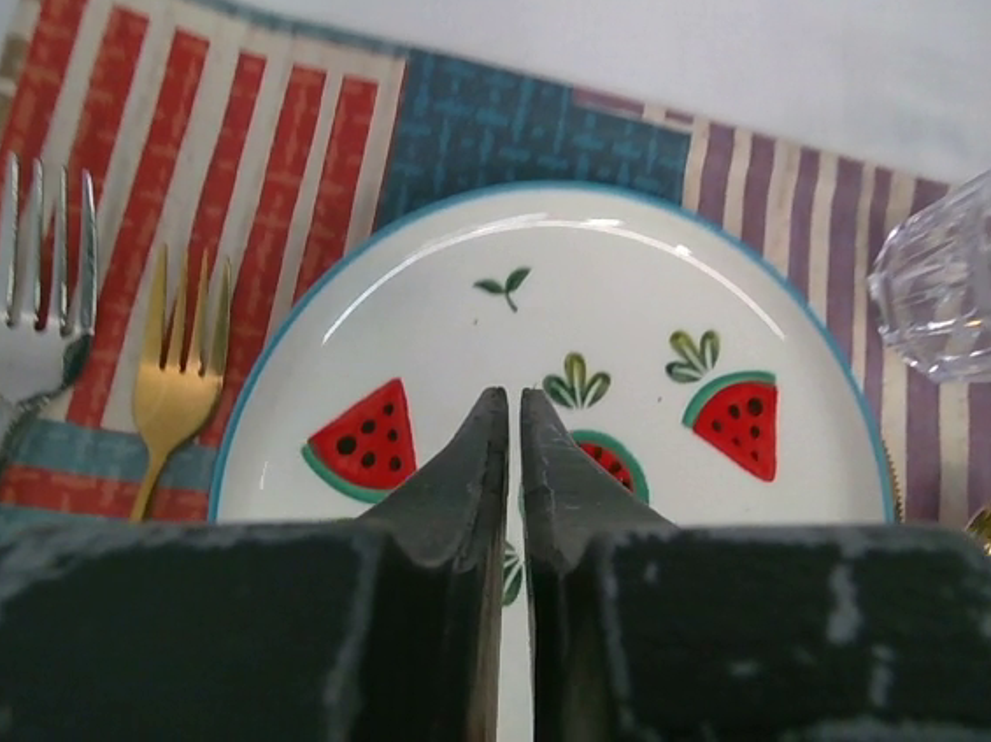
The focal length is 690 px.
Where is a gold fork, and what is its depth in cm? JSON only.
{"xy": [176, 390], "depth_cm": 20.0}
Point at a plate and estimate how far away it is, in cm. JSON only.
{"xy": [686, 365], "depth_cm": 23.1}
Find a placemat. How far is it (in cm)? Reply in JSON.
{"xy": [242, 132], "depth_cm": 22.2}
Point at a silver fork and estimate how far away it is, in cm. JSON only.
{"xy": [28, 363], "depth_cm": 19.2}
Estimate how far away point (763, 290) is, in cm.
23.0
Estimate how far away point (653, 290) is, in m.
0.232
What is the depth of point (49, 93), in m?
0.202
